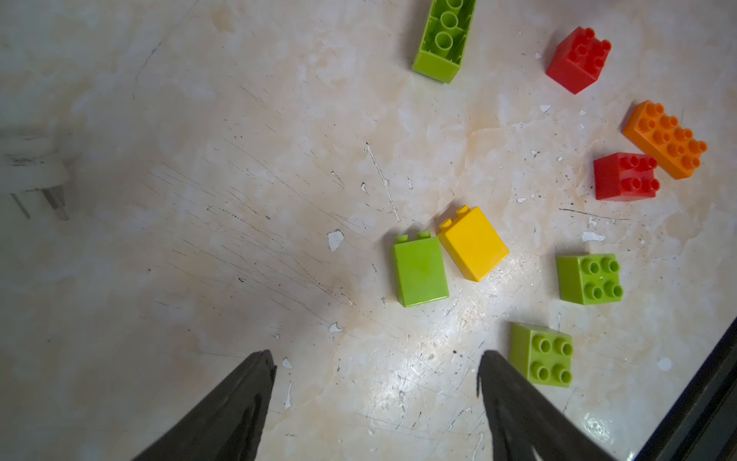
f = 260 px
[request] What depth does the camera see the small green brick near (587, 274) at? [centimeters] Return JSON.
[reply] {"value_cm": 18.1}
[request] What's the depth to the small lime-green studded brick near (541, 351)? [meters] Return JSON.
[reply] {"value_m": 0.167}
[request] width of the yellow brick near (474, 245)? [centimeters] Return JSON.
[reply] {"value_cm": 3.4}
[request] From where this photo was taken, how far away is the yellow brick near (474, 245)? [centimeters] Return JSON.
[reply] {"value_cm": 17.6}
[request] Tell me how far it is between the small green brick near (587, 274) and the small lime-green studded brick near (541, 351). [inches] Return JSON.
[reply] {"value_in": 2.5}
